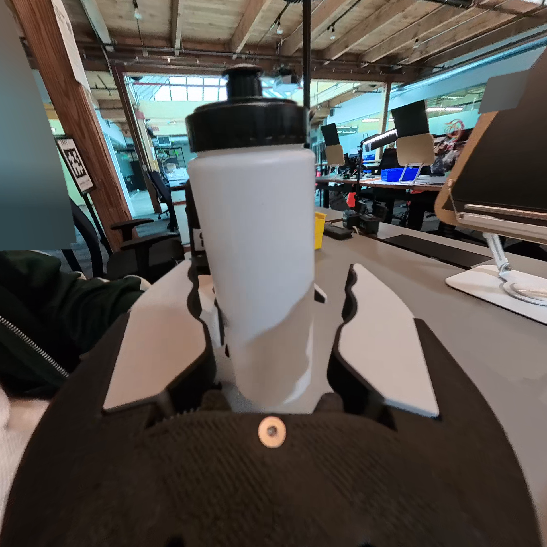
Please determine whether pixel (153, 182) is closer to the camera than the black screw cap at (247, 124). No
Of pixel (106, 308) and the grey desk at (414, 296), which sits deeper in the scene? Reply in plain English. For pixel (106, 308) versus the grey desk at (414, 296), the deeper object is the grey desk at (414, 296).
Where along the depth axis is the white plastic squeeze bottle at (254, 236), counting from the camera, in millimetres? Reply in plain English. From where the picture was taken, the white plastic squeeze bottle at (254, 236) is about 119 millimetres away.
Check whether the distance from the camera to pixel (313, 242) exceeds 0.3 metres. No
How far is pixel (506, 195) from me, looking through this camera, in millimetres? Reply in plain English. Pixel (506, 195) appears at a camera distance of 356 millimetres.
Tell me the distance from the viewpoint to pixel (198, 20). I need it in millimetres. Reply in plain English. The camera sees pixel (198, 20) at a depth of 4227 millimetres.
